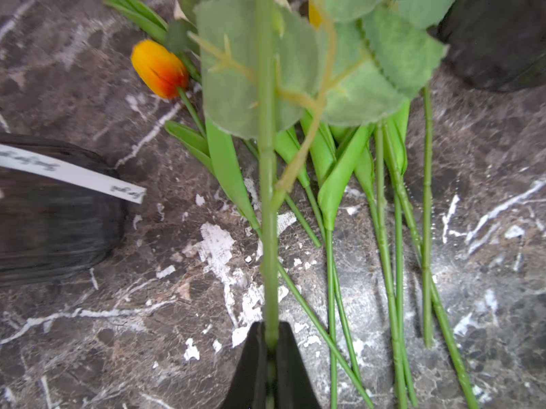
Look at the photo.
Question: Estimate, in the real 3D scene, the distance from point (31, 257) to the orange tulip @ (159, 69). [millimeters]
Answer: 146

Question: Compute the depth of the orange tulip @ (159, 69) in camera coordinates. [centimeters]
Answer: 17.8

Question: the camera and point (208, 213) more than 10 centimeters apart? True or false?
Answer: True.

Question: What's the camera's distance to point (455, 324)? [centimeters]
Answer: 19.0

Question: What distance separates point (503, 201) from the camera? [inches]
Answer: 7.4

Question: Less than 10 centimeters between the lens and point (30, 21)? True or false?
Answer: False.

